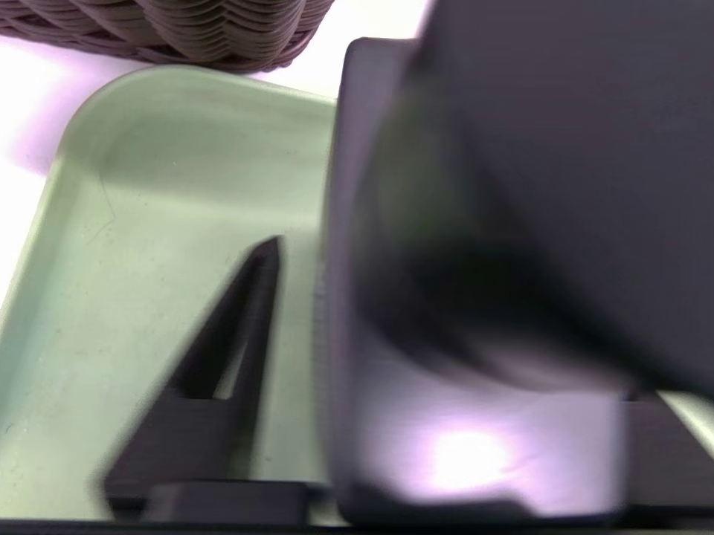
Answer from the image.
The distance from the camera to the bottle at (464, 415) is 6.1 centimetres.
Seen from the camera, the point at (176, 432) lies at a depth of 7.0 centimetres.
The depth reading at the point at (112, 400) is 14.3 centimetres.
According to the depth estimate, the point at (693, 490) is 6.7 centimetres from the camera.
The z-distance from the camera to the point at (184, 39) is 13.6 centimetres.
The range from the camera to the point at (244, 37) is 13.4 centimetres.
